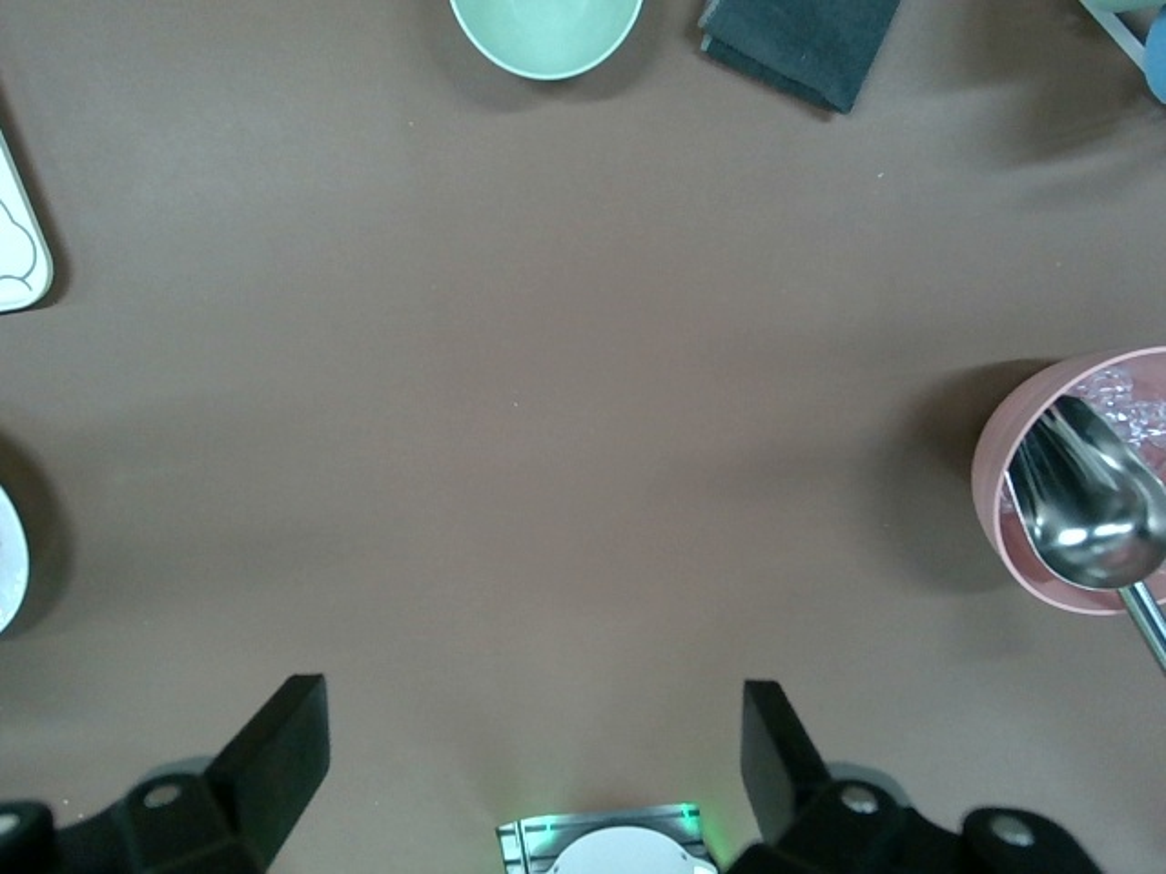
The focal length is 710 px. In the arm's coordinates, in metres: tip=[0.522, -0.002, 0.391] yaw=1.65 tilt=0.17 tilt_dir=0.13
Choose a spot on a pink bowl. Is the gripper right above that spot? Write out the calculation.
Pink bowl: pixel (1022, 408)
Where the gripper would land: (563, 375)
Offset right in the picture ≈ 0.313 m
Offset up in the picture ≈ -0.012 m
Picture right, in the arm's axes = (cos(yaw), sin(yaw)) = (cos(1.65), sin(1.65)) = (-0.079, 0.997)
Picture up, in the arm's axes = (-sin(yaw), cos(yaw)) = (-0.997, -0.079)
Move = offset right × picture right + offset up × picture up = 0.313 × (-0.079, 0.997) + (-0.012) × (-0.997, -0.079) = (-0.013, 0.313) m
Goal = tip + move = (0.522, -0.002) + (-0.013, 0.313) = (0.509, 0.311) m
Length of the move = √((-0.013)² + 0.313²) = 0.313 m
Lined up (within 0.02 m)? 0.313 ≥ 0.02, so no
